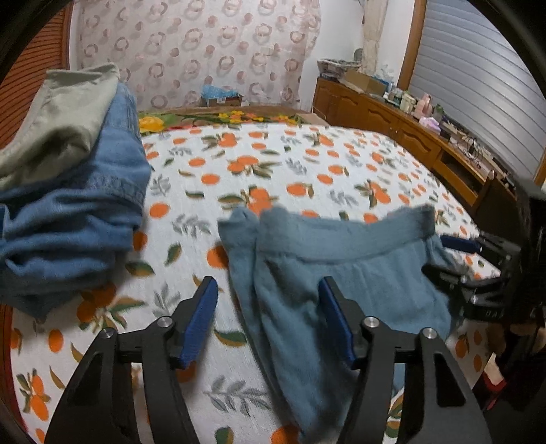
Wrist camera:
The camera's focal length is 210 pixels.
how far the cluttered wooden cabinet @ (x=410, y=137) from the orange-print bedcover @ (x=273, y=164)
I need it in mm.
Close to 1357 mm.

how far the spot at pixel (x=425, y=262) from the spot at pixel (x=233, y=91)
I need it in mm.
Close to 1958 mm.

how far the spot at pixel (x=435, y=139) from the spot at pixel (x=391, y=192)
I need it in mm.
Close to 1177 mm.

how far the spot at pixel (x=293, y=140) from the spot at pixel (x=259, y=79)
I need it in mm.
Close to 1796 mm.

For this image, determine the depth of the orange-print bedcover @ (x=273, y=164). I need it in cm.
24.6 cm, roughly.

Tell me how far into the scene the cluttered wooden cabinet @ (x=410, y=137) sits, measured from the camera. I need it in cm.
About 106.7 cm from the camera.

